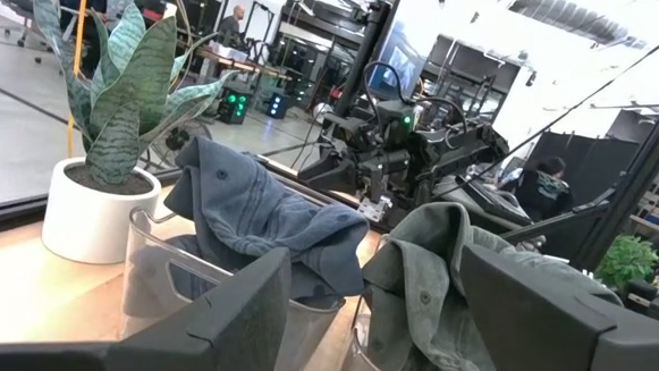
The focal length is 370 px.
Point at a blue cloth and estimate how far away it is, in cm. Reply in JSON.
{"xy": [252, 218], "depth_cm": 31.7}
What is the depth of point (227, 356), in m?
0.064
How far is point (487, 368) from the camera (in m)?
0.276
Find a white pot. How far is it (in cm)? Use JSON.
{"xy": [86, 214], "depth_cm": 33.3}
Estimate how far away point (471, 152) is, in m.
0.794
